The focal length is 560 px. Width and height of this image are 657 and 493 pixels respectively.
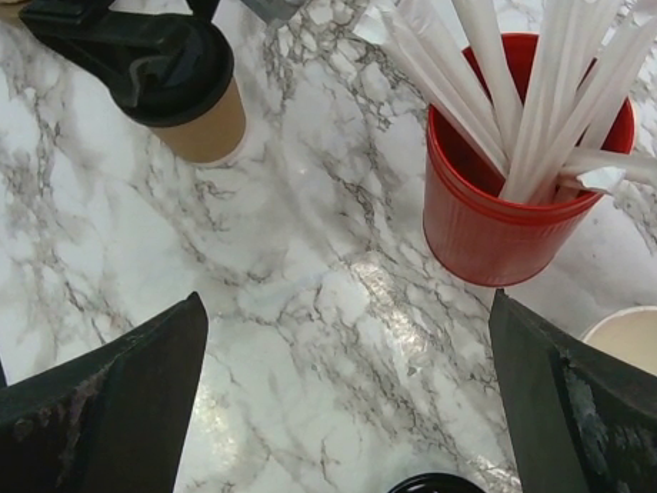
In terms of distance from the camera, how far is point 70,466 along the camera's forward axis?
8.6 centimetres

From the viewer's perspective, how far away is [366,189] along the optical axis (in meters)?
0.450

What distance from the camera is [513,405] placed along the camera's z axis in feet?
0.417

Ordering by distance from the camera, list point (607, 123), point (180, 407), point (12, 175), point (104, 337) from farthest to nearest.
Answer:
point (12, 175) → point (104, 337) → point (607, 123) → point (180, 407)

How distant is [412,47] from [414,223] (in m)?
0.194

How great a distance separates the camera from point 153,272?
0.454 m

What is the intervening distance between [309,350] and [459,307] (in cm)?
11.5

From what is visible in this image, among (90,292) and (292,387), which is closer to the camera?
(292,387)

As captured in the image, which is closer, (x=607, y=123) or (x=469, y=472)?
(x=607, y=123)

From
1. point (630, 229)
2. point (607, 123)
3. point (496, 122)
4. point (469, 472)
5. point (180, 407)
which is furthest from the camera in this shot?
point (630, 229)

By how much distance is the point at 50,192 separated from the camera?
1.614ft

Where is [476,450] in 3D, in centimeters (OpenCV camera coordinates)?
(10.1, 13.9, 37.6)

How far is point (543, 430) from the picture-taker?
10.5cm

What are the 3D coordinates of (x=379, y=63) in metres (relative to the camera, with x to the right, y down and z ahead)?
(0.045, -0.160, 0.486)

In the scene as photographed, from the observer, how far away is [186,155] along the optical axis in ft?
1.447

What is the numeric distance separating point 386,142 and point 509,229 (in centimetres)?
18.9

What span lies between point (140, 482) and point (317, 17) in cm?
47.5

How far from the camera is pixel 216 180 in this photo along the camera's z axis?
0.472 m

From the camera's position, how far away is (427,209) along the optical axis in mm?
383

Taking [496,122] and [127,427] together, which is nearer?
[127,427]

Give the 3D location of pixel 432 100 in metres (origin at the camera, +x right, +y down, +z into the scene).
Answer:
(0.054, -0.075, 0.286)

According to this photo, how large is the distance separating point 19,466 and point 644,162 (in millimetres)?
238

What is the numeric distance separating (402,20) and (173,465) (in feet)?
0.662
